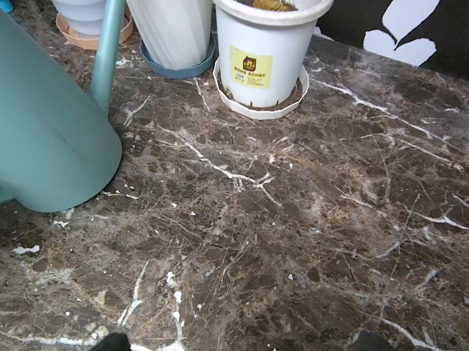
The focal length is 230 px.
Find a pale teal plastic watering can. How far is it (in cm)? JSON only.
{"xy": [7, 103], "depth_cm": 20.7}
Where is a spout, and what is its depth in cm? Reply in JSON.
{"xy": [104, 87], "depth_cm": 29.6}
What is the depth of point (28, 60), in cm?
21.1
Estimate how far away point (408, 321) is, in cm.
28.1
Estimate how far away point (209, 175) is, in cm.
34.5
